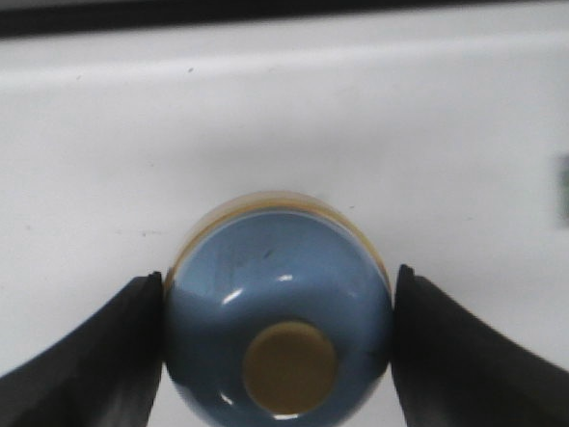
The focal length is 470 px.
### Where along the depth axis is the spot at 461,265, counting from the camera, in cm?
23.7

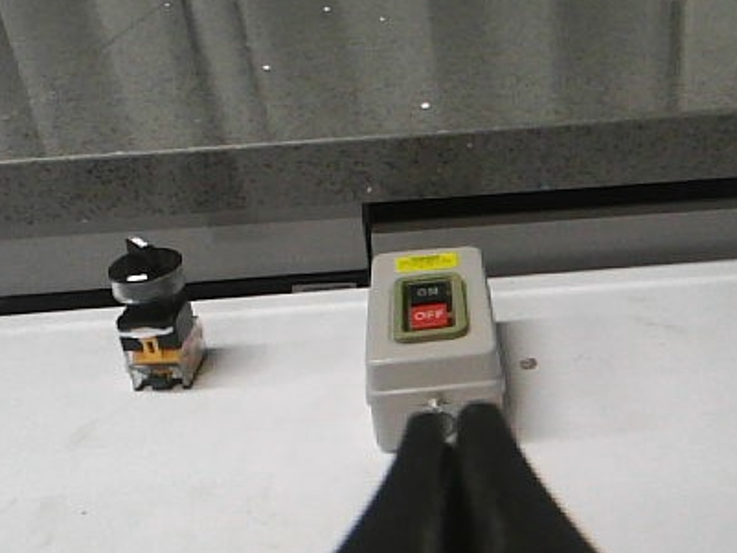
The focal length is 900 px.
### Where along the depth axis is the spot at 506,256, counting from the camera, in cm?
54.2

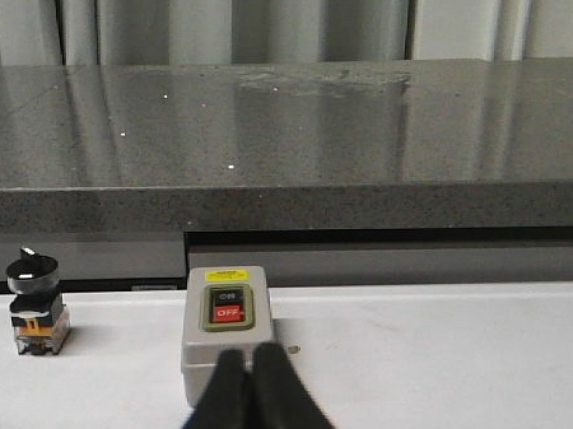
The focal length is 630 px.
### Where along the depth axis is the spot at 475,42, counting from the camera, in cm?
108.0

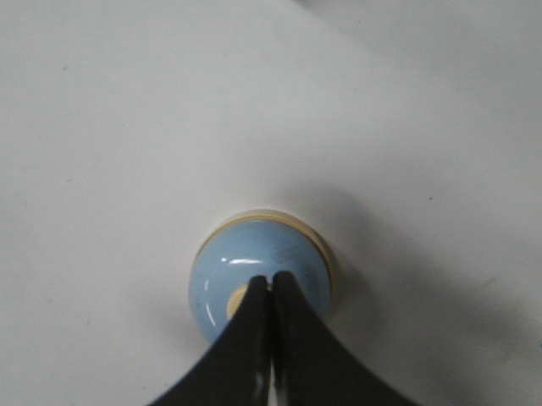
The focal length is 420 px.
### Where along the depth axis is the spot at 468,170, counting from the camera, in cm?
18.5

